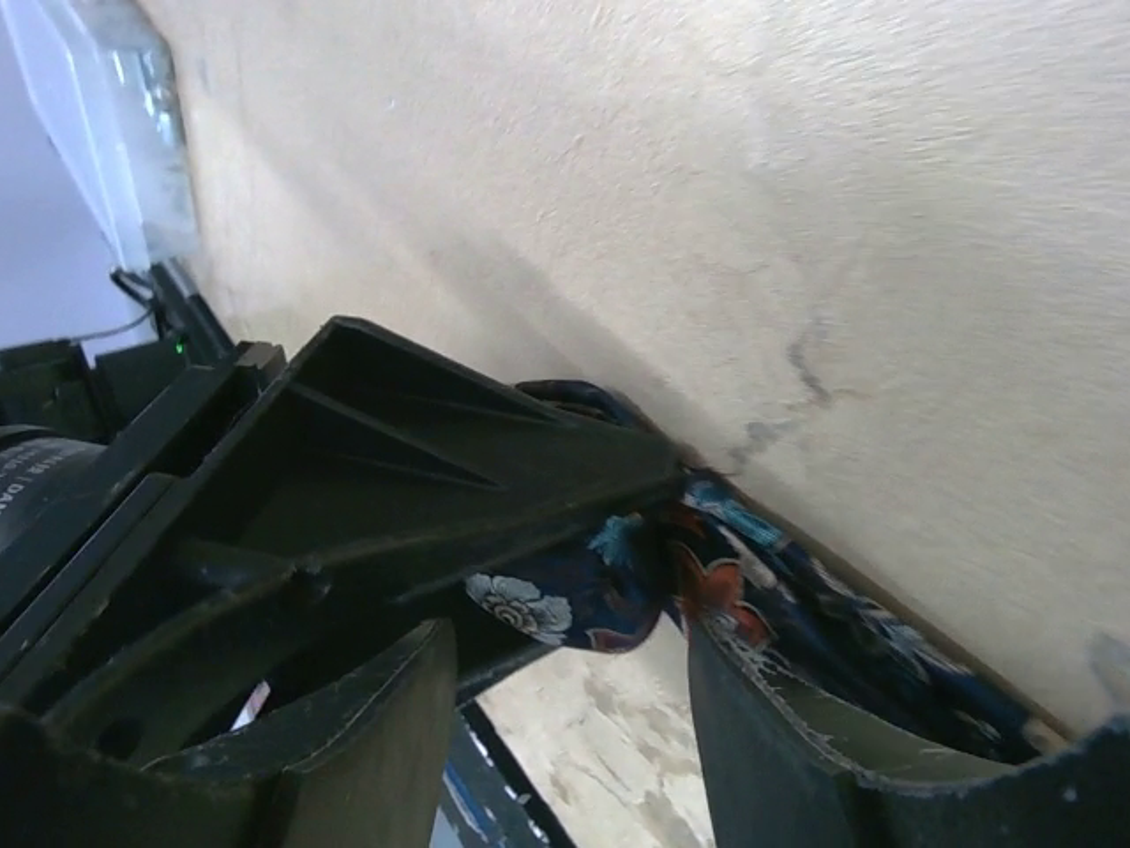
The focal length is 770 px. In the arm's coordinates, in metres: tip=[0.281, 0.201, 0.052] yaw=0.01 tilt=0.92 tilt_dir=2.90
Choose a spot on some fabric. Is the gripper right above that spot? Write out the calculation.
Fabric: at (698, 560)
Where the gripper would land: (707, 542)
Gap right in the picture ≈ -0.001 m
Gap up in the picture ≈ -0.006 m
Picture right, in the arm's axes = (cos(yaw), sin(yaw)) = (cos(0.01), sin(0.01)) = (1.000, 0.010)
Picture up, in the arm's axes = (-sin(yaw), cos(yaw)) = (-0.010, 1.000)
Move = gap right * picture right + gap up * picture up = -0.001 * (1.000, 0.010) + (-0.006) * (-0.010, 1.000) = (-0.001, -0.006) m
Target = tip + move = (0.281, 0.201) + (-0.001, -0.006) = (0.280, 0.195) m
Length of the move = sqrt((-0.001)^2 + (-0.006)^2) = 0.006 m
Lined up (within 0.02 m)? 0.006 < 0.02, so yes
